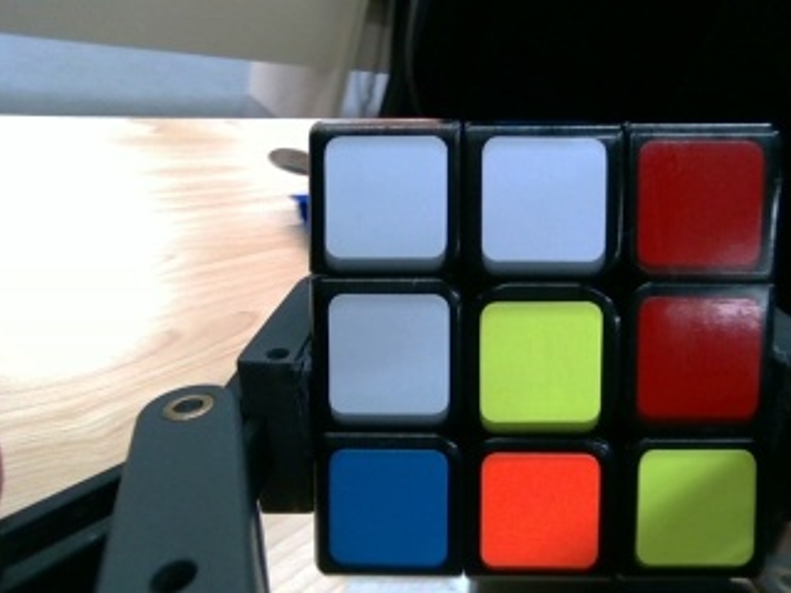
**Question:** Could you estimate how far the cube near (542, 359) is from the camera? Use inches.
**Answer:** 2.8 inches.

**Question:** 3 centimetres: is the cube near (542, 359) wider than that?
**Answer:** No.

